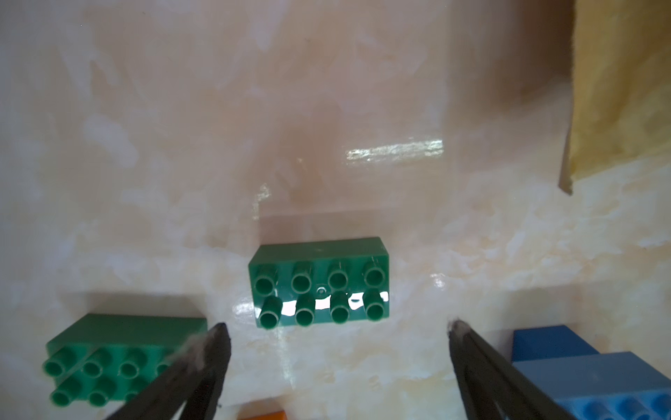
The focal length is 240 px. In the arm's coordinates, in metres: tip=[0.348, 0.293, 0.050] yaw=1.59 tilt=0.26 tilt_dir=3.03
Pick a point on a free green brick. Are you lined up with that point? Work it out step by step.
Free green brick: pixel (120, 349)
Going straight down, the gripper lands at: (336, 317)
Offset right in the picture ≈ -0.102 m
Offset up in the picture ≈ -0.017 m
Picture right, in the arm's axes = (cos(yaw), sin(yaw)) = (cos(1.59), sin(1.59)) = (-0.019, 1.000)
Picture up, in the arm's axes = (-sin(yaw), cos(yaw)) = (-1.000, -0.019)
Move = offset right × picture right + offset up × picture up = -0.102 × (-0.019, 1.000) + (-0.017) × (-1.000, -0.019) = (0.019, -0.102) m
Target = tip + move = (0.348, 0.293) + (0.019, -0.102) = (0.367, 0.191) m
Length of the move = √(0.019² + (-0.102)²) = 0.104 m
Lined up (within 0.02 m)? 0.104 ≥ 0.02, so no
